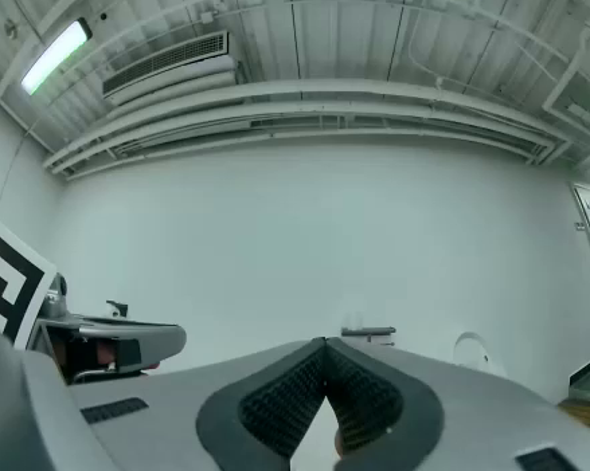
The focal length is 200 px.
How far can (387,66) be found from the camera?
131.8 centimetres

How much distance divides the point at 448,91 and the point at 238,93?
1.609 meters

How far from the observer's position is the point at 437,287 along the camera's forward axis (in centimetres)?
112.8

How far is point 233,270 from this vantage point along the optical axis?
1394 millimetres

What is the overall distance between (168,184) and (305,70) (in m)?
1.630

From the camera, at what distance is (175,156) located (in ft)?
6.433

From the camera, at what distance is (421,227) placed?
1303 mm

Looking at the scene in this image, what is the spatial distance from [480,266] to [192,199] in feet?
7.801

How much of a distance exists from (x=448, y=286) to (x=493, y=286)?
16.44 inches

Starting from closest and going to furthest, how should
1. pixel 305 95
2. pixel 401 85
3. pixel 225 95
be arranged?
pixel 401 85, pixel 225 95, pixel 305 95

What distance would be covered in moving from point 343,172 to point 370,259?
2.474 feet

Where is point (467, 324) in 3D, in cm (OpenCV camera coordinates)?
(112.6, 60.4, 99.9)

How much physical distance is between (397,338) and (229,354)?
1.063 meters

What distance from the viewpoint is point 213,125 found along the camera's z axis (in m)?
1.748

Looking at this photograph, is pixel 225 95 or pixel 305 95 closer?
pixel 225 95

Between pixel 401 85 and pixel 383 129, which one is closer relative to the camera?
pixel 401 85

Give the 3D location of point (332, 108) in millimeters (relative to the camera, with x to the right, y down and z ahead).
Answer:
(269, -995, 1400)

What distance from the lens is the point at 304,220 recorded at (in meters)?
1.453

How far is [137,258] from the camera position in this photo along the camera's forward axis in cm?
157.4

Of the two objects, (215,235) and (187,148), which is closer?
(215,235)

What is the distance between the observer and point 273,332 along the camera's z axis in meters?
1.201

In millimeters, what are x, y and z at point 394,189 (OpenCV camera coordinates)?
(777, -365, 1452)

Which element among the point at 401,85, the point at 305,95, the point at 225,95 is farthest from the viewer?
the point at 305,95
